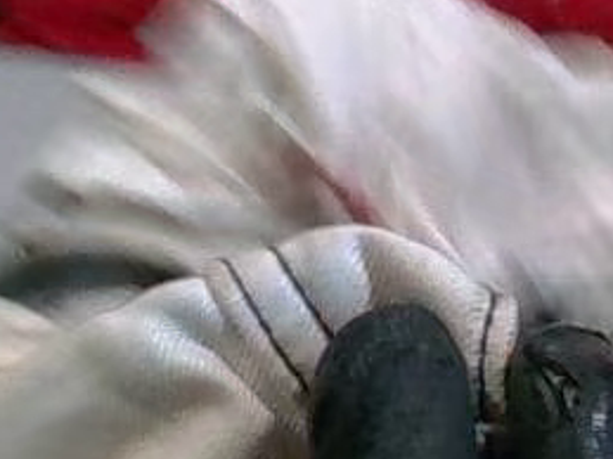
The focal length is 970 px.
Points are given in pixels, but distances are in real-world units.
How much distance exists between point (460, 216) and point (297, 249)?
0.344 meters

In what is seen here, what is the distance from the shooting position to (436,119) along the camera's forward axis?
1.484ft

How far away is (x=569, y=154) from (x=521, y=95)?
0.038m

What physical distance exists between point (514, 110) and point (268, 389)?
39.3 centimetres

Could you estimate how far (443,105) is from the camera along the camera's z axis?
1.499 ft

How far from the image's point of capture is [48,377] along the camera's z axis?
11.3cm

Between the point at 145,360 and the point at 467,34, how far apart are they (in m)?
0.407

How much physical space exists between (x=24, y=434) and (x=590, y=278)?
13.83 inches

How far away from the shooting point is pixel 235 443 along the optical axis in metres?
0.102

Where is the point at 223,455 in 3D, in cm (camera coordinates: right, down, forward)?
(-0.9, 2.4, 10.2)

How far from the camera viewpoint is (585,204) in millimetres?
458

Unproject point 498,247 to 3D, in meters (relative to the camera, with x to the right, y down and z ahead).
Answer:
(0.089, 0.008, 0.439)

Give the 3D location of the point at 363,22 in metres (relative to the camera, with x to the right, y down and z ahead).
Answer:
(0.028, -0.101, 0.475)

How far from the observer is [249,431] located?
10.2 cm

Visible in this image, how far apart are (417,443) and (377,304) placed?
1.23 inches

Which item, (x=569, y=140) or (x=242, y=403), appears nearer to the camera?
(x=242, y=403)

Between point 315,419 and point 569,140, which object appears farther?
point 569,140

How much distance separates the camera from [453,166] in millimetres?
450

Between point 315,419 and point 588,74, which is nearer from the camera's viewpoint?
point 315,419

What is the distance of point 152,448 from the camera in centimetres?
10.6

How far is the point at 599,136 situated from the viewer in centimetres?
47.6
